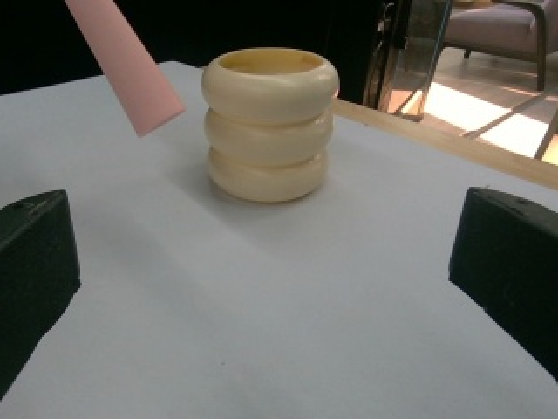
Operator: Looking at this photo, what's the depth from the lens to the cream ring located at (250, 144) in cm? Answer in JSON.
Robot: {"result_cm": 27.2}
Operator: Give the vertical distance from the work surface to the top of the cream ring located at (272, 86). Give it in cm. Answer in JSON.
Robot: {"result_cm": 9.9}
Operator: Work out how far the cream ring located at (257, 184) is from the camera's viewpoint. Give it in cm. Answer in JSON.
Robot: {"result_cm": 28.9}
